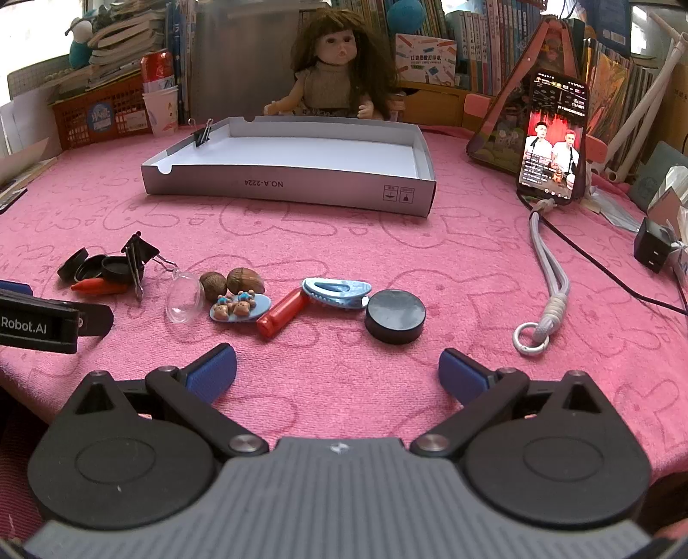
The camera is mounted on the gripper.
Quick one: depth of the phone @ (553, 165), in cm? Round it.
around 31 cm
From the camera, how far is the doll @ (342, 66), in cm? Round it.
around 45 cm
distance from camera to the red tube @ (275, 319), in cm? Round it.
around 17 cm
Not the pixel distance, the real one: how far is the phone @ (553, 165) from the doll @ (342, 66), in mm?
around 360 mm
